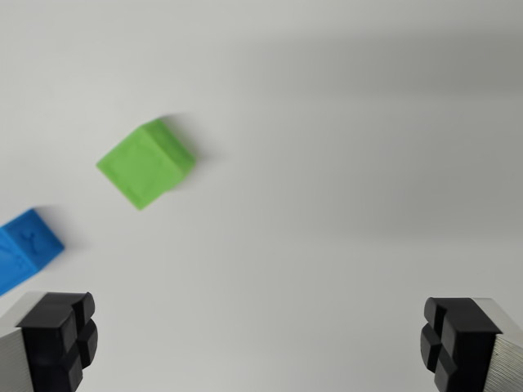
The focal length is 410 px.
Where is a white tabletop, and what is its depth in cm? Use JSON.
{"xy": [343, 163], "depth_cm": 40.2}
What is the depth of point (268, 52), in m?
0.373
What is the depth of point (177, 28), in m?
0.368
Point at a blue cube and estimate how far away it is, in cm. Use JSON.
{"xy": [26, 247], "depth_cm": 38.7}
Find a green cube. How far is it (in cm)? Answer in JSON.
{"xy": [145, 163], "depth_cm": 35.5}
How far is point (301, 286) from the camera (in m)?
0.442
